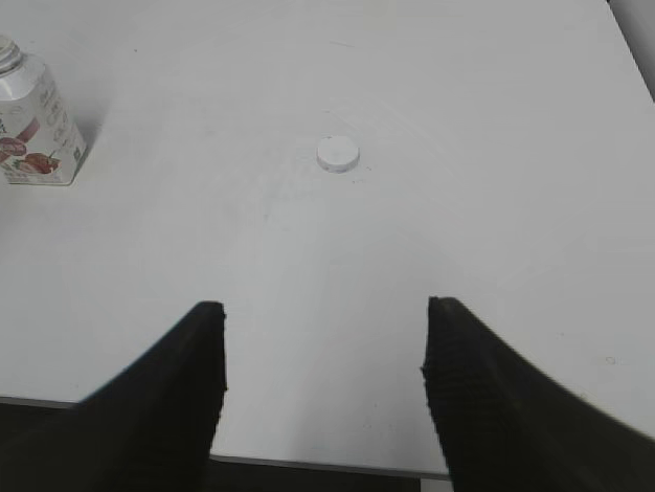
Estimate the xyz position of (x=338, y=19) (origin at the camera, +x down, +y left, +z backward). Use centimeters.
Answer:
(-26.8, -1.3, -60.2)

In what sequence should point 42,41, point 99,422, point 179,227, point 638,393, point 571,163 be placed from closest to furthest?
1. point 99,422
2. point 638,393
3. point 179,227
4. point 571,163
5. point 42,41

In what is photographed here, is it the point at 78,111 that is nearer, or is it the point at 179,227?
the point at 179,227

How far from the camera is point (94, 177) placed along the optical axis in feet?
1.50

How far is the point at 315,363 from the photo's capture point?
0.36m

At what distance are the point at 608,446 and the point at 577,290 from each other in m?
0.37

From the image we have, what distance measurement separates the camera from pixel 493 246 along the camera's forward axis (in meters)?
0.42

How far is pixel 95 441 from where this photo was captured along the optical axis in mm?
69

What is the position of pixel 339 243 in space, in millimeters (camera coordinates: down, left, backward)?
(-2, -10, -422)

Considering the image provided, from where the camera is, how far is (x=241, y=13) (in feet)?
1.99

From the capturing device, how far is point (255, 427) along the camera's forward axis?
33.9 cm

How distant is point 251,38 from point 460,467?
56.4cm

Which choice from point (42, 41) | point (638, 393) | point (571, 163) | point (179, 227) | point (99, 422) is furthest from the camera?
point (42, 41)

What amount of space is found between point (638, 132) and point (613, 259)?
164 millimetres

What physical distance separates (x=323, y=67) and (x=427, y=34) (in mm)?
135

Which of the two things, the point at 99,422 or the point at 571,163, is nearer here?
the point at 99,422

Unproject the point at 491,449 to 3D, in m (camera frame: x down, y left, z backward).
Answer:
(0.032, -0.026, -0.083)

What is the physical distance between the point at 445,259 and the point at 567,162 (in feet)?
0.55

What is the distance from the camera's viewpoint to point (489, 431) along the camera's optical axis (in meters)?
0.08

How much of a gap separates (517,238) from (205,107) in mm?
321

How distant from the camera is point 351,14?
607 millimetres

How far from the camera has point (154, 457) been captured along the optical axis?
0.08 meters

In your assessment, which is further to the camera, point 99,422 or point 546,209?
point 546,209
